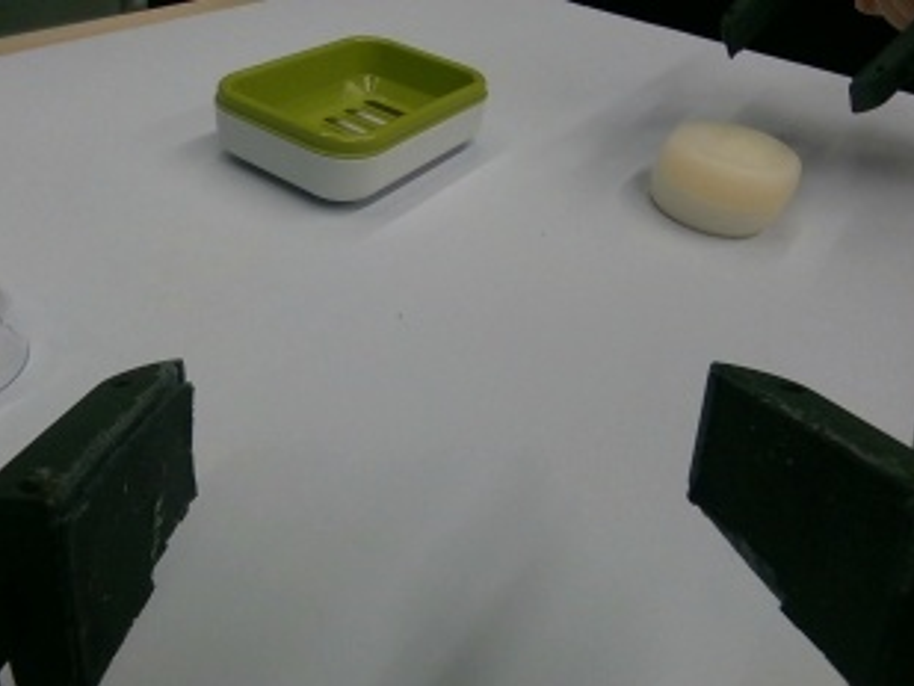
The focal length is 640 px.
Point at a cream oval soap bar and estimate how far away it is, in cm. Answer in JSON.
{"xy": [726, 178], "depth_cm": 29.9}
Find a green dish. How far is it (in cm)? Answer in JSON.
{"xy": [347, 96], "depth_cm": 36.6}
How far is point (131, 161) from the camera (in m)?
0.312
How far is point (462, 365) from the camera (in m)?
0.231
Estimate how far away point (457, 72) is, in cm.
34.9
